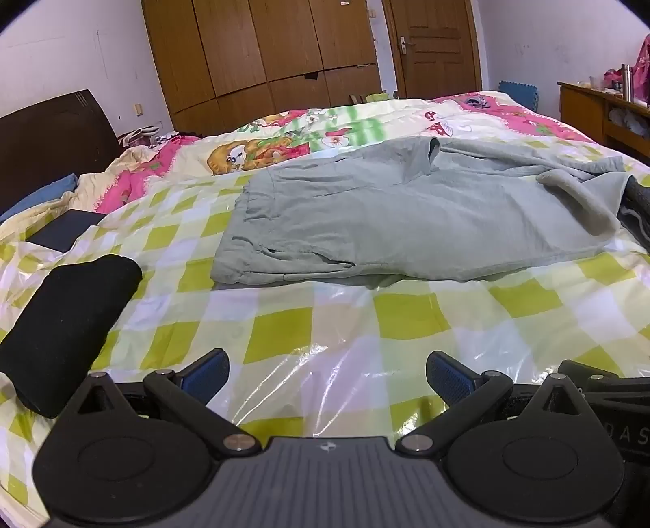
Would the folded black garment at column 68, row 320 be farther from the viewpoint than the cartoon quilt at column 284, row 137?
No

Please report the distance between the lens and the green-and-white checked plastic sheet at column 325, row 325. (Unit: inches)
Estimated at 9.3 in.

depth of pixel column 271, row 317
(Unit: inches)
About 10.2 in from the camera.

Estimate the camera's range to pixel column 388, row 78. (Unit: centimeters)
It's about 229.0 cm away.

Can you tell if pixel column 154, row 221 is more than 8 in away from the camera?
Yes

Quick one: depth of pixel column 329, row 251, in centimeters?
It's 31.5 cm away.

